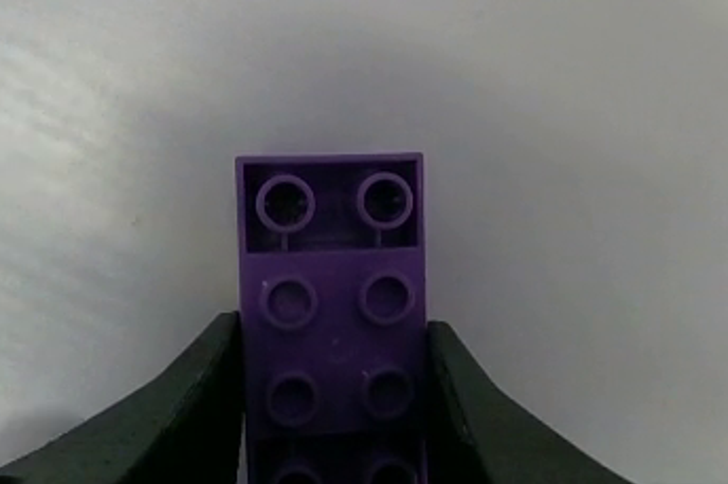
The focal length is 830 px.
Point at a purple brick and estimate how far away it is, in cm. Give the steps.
Pixel: (333, 252)
Opposite edges: (244, 343), (424, 339)
Size in pixels = √((424 - 244)² + (343 - 339)²) = 180 px
True size ≈ 2.8 cm
Distance = focal length · true size / size in pixels = 830 · 2.8 / 180 = 12.9 cm
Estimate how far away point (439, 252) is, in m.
0.156
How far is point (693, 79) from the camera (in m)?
0.163
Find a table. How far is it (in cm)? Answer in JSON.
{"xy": [15, 41], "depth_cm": 13.9}
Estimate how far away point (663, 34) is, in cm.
16.1
